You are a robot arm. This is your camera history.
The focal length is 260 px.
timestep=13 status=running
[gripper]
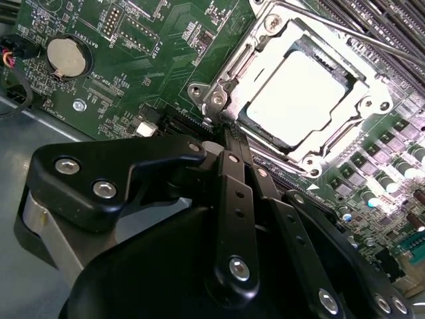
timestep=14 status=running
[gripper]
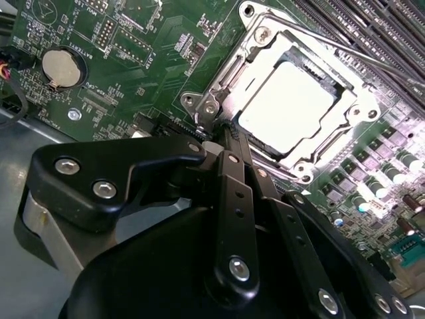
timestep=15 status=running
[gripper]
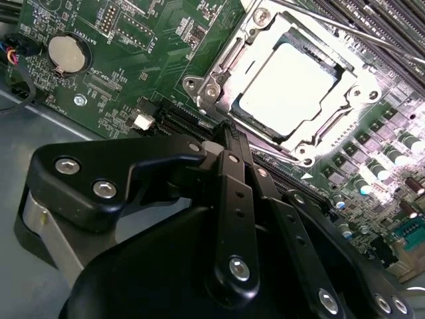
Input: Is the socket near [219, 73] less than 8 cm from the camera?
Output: no
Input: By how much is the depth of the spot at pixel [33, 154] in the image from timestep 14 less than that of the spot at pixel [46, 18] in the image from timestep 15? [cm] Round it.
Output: 7 cm
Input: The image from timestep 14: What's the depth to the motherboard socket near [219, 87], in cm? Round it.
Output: 14 cm
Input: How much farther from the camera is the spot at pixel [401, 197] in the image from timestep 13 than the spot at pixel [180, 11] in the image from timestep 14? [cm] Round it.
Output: 5 cm
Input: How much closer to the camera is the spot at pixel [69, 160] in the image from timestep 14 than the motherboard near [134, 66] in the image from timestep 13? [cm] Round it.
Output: 7 cm
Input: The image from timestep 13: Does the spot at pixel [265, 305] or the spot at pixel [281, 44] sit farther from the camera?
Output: the spot at pixel [281, 44]
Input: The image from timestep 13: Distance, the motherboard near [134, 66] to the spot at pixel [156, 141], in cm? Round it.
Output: 6 cm
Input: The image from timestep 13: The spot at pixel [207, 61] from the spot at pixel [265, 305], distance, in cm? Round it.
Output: 12 cm
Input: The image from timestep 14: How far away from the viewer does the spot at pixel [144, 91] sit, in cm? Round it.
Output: 15 cm
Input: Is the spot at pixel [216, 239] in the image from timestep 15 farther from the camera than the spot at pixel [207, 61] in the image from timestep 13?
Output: no
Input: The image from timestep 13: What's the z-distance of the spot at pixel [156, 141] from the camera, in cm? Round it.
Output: 11 cm
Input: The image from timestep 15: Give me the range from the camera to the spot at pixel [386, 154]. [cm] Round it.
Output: 18 cm
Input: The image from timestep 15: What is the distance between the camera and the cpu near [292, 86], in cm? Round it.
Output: 15 cm
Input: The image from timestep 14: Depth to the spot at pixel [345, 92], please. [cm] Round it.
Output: 14 cm
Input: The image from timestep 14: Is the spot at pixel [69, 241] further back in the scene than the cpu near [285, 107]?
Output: no
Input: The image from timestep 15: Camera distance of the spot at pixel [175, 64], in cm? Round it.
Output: 15 cm
